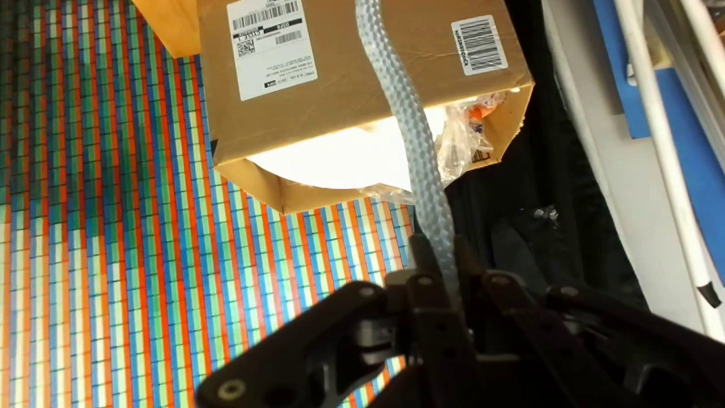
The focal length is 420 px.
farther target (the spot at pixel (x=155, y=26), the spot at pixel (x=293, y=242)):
The spot at pixel (x=293, y=242)
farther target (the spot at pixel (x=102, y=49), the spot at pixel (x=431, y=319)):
The spot at pixel (x=102, y=49)
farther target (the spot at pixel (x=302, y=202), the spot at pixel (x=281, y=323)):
The spot at pixel (x=281, y=323)
